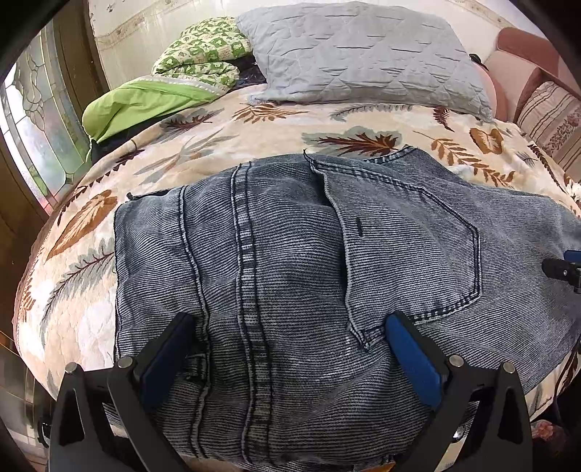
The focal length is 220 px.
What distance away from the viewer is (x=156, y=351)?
0.224ft

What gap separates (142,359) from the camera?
0.203 feet

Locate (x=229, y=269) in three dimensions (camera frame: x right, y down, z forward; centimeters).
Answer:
(-2.8, 0.9, 10.0)

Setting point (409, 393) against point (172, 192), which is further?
point (172, 192)

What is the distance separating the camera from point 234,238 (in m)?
0.105

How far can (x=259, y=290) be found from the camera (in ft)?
0.305

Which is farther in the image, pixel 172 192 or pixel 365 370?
pixel 172 192

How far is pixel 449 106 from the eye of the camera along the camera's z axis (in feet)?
1.227

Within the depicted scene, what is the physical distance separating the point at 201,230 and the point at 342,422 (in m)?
0.112

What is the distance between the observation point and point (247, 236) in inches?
4.09

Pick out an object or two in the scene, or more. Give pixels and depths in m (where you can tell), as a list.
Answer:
- window [39, 119]
- green folded quilt [181, 72]: 0.377 m
- grey quilted pillow [363, 54]

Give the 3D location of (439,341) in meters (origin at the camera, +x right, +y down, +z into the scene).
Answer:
(0.076, 0.046, 0.087)

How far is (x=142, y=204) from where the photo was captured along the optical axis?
134mm

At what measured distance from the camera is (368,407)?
2.74 inches

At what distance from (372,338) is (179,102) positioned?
0.571m

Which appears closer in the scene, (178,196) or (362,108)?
(178,196)

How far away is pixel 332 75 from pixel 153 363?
50.6cm

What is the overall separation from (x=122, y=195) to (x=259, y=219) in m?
0.267
